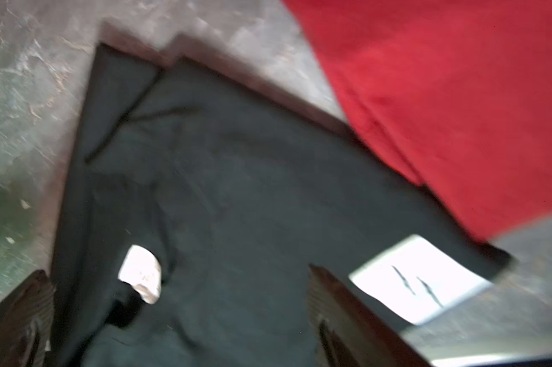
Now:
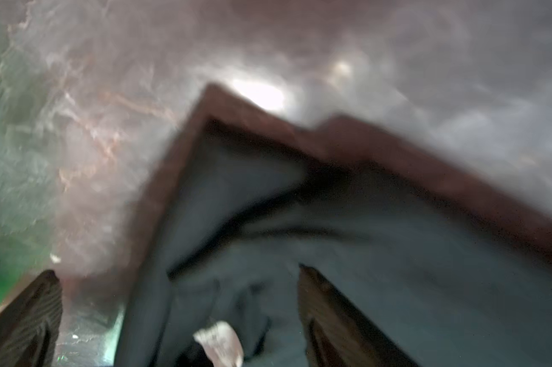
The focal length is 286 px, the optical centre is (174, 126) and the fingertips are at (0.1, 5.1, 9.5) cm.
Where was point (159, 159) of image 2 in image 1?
[87, 85]
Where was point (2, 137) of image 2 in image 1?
out of view
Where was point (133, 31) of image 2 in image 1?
out of view
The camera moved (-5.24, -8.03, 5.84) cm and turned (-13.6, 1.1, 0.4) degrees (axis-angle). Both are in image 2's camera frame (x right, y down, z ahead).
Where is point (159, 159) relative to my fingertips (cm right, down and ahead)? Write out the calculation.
In image 1: (87, 85)
Lens distortion: small
With the camera's turn undone = (87, 85) rotated by (13.6, -1.1, -0.4) degrees = (74, 12)
Parallax in y = 12 - 159 = -147 px
Pixels from centre = 12 - 126 = -114 px
Depth = (focal length · move down - pixels from centre · move ahead) / parallax = (286 · (-8.03) - (-114) · 5.84) / (-147) = (-2296.58 - (-665.76)) / (-147) = -1630.82 / (-147) = 11.1 cm
Right of the camera = (x - centre x) · depth / focal length = (159 - 174) · 11.1 / 286 = -0.6 cm
Down from the camera = (y - centre y) · depth / focal length = (159 - 126) · 11.1 / 286 = 1.3 cm
From the fingertips = (right, down, depth) - fingertips = (-0.6, 1.3, 11.1) - (0.1, 5.1, 9.5) = (-0.7, -3.8, 1.6) cm
Is that point where the fingertips would close? no
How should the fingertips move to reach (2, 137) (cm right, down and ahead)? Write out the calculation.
In image 1: out of view, so can't triangulate
Depth by eye ≈ 12.7 cm
Right of the camera = (x - centre x) · depth / focal length = (2 - 174) · 12.7 / 286 = -7.6 cm
Down from the camera = (y - centre y) · depth / focal length = (137 - 126) · 12.7 / 286 = 0.5 cm
From the fingertips = (right, down, depth) - fingertips = (-7.6, 0.5, 12.7) - (0.1, 5.1, 9.5) = (-7.7, -4.6, 3.2) cm
Is that point where the fingertips would close? no
